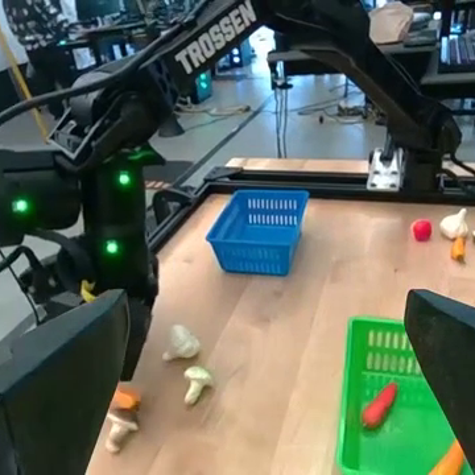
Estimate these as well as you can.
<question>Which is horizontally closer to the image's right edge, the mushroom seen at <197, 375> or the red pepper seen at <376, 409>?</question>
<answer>the red pepper</answer>
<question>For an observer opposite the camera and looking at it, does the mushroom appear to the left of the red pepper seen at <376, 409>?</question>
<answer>no</answer>
